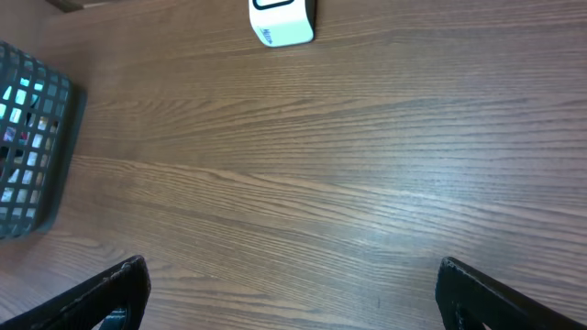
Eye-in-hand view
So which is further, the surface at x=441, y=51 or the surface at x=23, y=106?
the surface at x=23, y=106

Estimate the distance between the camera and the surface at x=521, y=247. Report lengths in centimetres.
around 30.6 cm

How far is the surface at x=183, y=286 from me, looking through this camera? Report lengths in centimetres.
around 46.6 cm

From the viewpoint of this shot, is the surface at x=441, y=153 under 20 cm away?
no

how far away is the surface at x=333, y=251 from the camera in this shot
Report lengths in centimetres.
around 38.3 cm

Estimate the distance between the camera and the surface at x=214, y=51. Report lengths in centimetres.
around 54.1 cm

